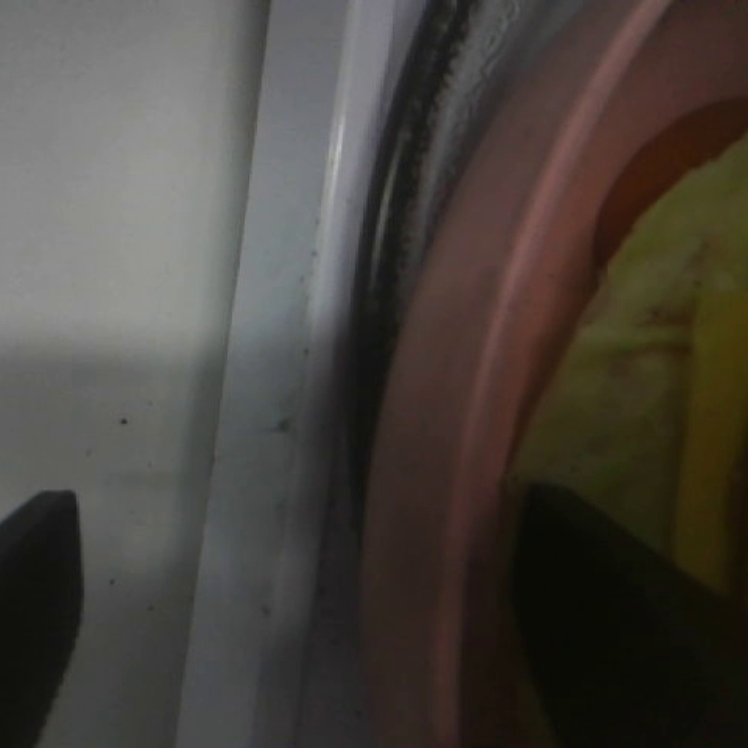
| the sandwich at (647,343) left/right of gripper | Right. |
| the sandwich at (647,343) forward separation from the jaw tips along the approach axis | 0.006 metres. |
